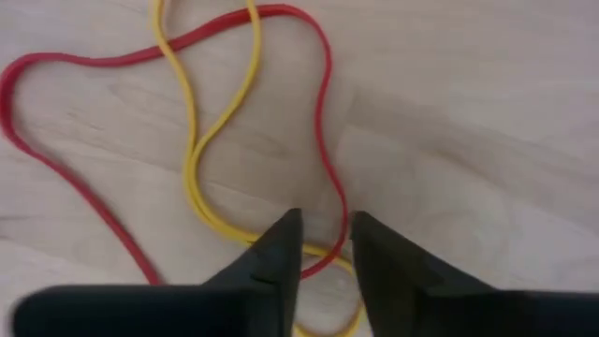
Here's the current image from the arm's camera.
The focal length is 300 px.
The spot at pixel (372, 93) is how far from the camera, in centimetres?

9.1 centimetres

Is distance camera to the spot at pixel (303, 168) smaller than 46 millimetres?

No

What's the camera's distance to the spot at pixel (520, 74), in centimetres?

8.8 centimetres

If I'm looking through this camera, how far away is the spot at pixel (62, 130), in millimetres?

96 millimetres

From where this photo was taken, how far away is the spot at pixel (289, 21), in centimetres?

8.7 centimetres

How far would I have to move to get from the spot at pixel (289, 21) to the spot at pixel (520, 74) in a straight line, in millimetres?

69 millimetres

